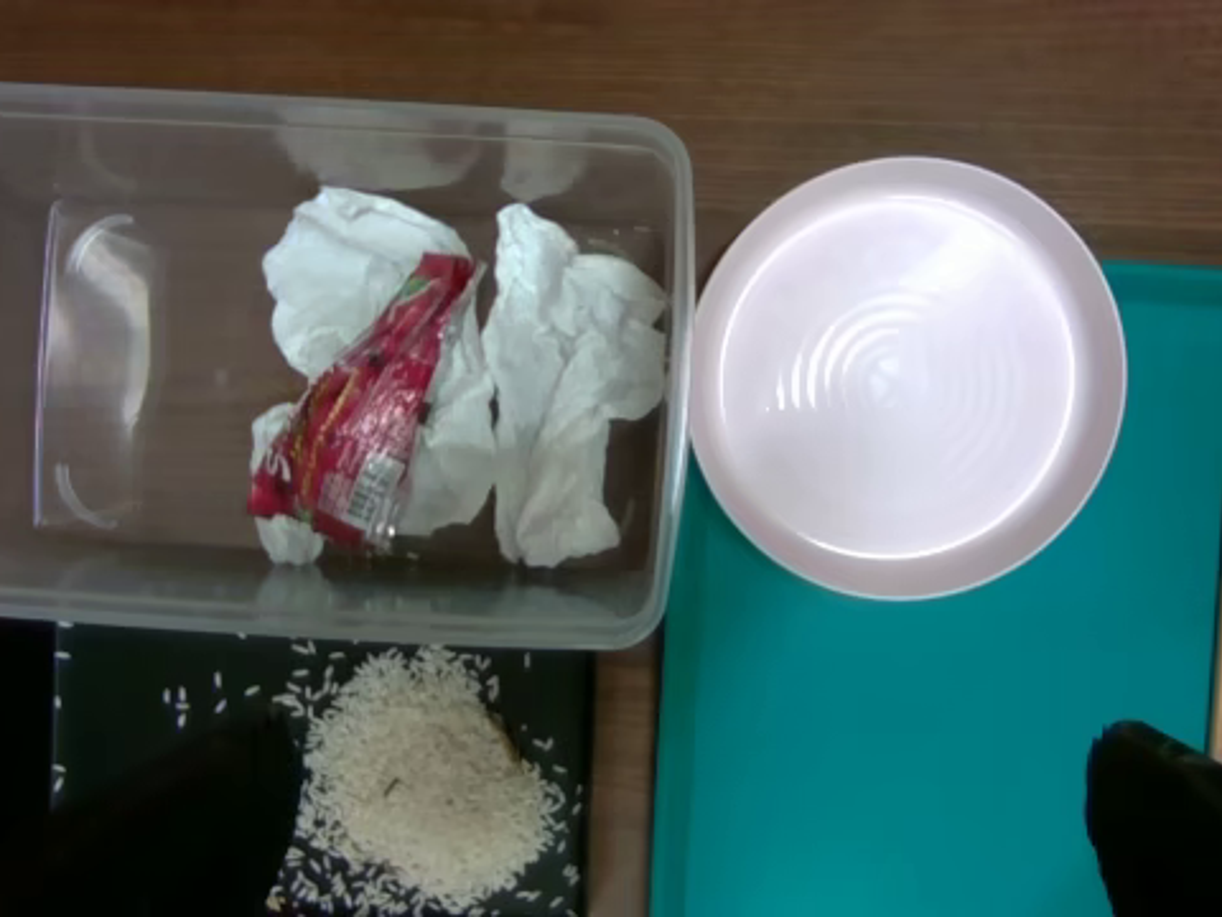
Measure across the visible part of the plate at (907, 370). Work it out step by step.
True size ~ 18.8 cm
Opposite edges: (908, 159), (908, 597)
Size in the image = 597 - 159 = 438 px
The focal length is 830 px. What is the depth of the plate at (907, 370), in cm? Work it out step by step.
Distance = focal length * true size / size in the image = 830 * 18.8 / 438 = 35.6 cm
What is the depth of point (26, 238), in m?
0.38
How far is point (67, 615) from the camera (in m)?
0.29
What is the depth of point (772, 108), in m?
0.38
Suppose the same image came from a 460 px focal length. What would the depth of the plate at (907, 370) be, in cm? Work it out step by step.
Distance = focal length * true size / size in the image = 460 * 18.8 / 438 = 19.7 cm
